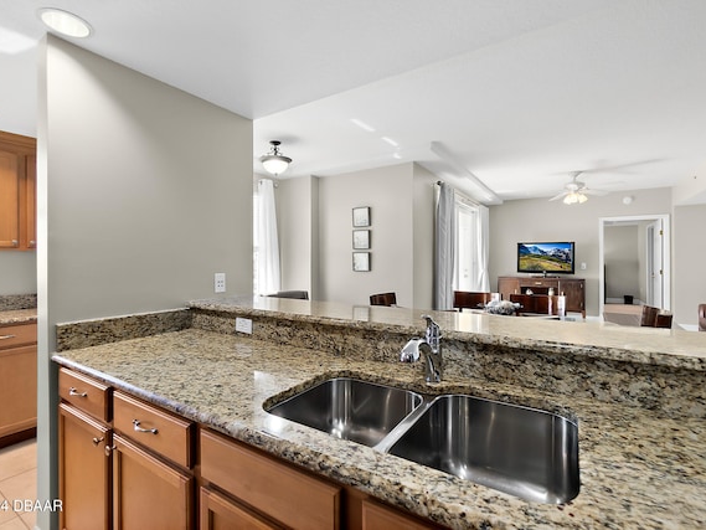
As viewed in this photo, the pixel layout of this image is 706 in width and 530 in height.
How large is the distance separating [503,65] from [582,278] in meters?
5.95

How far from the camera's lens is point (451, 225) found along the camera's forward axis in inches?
203

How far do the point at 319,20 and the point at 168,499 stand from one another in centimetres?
181

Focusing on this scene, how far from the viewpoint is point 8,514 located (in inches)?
75.7

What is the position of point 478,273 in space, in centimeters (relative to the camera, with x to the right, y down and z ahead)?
(245, 17, 703)

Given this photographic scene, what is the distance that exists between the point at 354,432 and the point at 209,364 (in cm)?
63

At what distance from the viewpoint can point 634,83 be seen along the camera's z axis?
8.07 feet

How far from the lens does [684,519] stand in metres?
0.57

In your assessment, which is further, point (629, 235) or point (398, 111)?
point (629, 235)

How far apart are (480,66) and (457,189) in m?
3.77

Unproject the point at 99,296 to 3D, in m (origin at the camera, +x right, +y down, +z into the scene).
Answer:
(-1.20, 0.15, 1.74)

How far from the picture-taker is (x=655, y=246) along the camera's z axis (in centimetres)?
704

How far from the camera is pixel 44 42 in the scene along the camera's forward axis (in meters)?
1.58

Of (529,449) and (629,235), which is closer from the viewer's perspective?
(529,449)

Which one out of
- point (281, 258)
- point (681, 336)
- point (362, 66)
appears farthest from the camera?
point (281, 258)

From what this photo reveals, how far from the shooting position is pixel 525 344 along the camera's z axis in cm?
111

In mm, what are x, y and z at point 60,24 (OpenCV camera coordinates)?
(-1195, -983, 1504)

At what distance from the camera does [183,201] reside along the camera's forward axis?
2.06m

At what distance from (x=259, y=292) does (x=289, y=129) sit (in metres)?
2.32

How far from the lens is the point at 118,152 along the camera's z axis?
179 cm

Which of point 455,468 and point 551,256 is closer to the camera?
point 455,468

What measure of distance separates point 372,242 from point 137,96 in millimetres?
3182

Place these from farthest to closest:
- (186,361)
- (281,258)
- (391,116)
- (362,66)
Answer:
(281,258)
(391,116)
(362,66)
(186,361)
